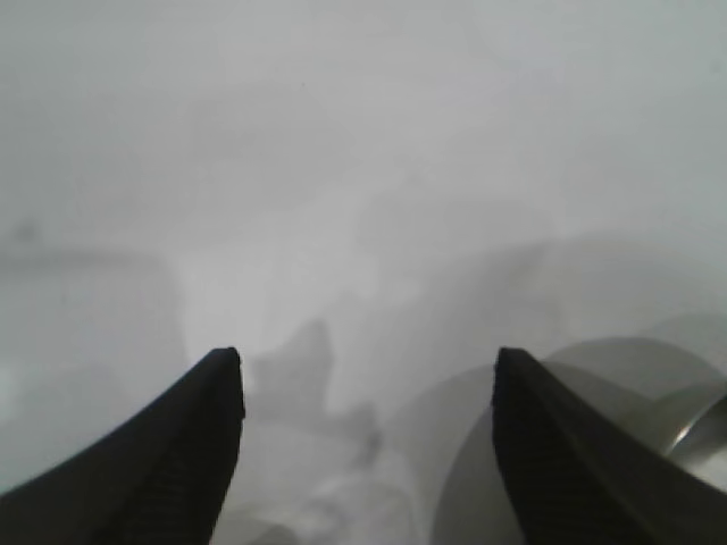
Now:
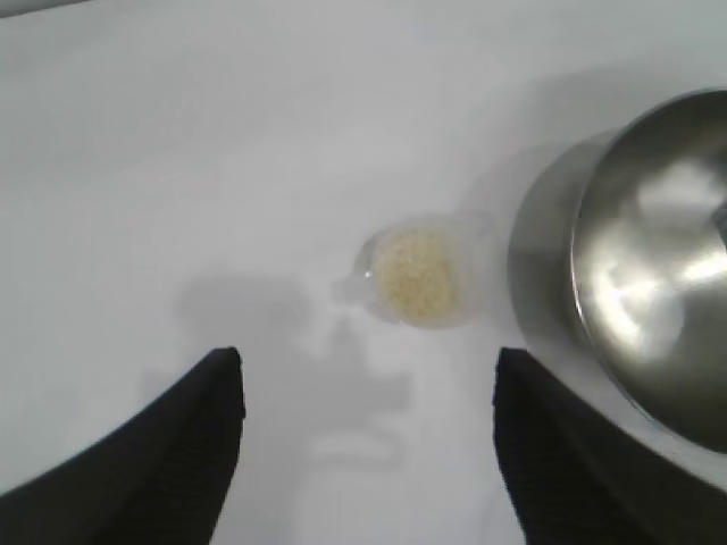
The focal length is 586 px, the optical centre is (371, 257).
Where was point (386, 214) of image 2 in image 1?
hidden
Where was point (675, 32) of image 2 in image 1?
[649, 209]
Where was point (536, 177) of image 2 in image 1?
[469, 421]
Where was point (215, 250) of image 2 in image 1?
out of view
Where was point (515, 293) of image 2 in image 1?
out of view
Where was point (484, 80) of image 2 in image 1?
[398, 255]
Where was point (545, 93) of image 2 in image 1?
[486, 284]
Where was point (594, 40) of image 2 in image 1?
[552, 209]
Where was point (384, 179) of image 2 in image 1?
hidden
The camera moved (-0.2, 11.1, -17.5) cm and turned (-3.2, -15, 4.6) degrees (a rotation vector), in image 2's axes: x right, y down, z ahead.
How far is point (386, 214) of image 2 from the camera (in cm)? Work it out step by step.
Match in image 1: hidden, so can't triangulate
Estimated depth ~ 41.5 cm
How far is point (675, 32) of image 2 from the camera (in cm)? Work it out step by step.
Match in image 1: (649, 209)
Lens distortion: small
Corrected for the turn = (649, 209) rotated by (3.2, 15, -4.6) degrees = (865, 130)
Disparity in x = 865 - 675 = 190 px
Pixels from centre = 865 - 371 = 494 px
Depth = (focal length * move right - pixels from centre * move ahead) / disparity = (586 * (-0.2) - 494 * (-17.5)) / 190 = (-117.2 - (-8645)) / 190 = 8527.8 / 190 = 44.9 cm
